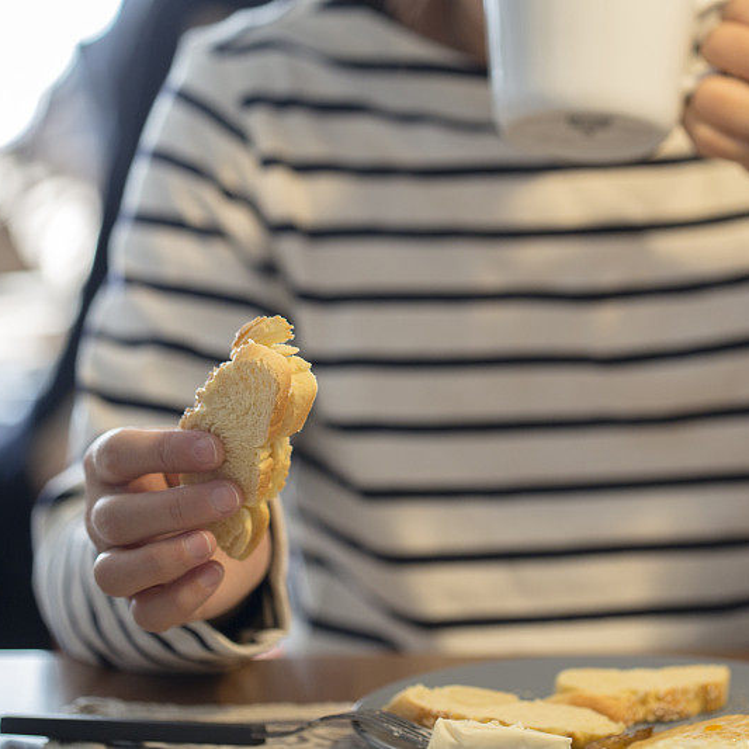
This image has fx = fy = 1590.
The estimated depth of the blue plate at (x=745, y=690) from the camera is 78.2 cm.
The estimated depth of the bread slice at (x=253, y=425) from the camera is 71.2 cm.
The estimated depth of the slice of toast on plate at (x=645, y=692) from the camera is 75.5 cm.
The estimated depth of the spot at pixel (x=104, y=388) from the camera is 112.0 cm.
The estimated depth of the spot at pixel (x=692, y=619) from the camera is 114.7 cm.
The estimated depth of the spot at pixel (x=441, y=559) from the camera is 115.9 cm.
